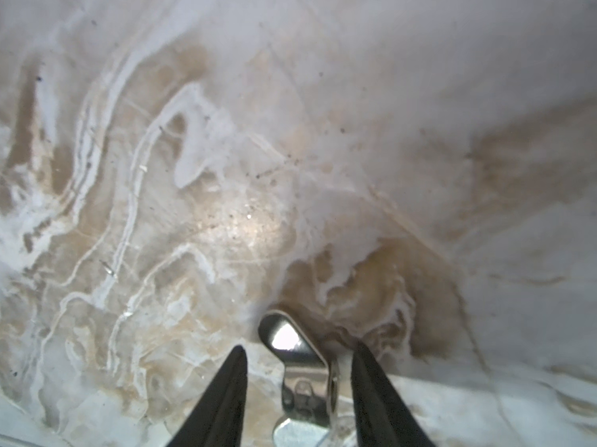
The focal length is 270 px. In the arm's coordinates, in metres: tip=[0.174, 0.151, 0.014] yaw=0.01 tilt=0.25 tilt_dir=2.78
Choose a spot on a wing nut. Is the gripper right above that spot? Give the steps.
Wing nut: at (303, 387)
Where the gripper would land: (301, 359)
Error right in the image ≈ 0.002 m
Error up in the image ≈ -0.005 m
Image right, in the arm's axes = (cos(yaw), sin(yaw)) = (cos(0.01), sin(0.01)) = (1.000, 0.010)
Image up, in the arm's axes = (-sin(yaw), cos(yaw)) = (-0.010, 1.000)
Move = error right · image right + error up · image up = 0.002 · (1.000, 0.010) + (-0.005) · (-0.010, 1.000) = (0.002, -0.005) m
New position = tip + move = (0.174, 0.151) + (0.002, -0.005) = (0.176, 0.146) m
Length of the move = √(0.002² + (-0.005)²) = 0.005 m
Lined up (within 0.02 m)? 0.005 < 0.02, so yes
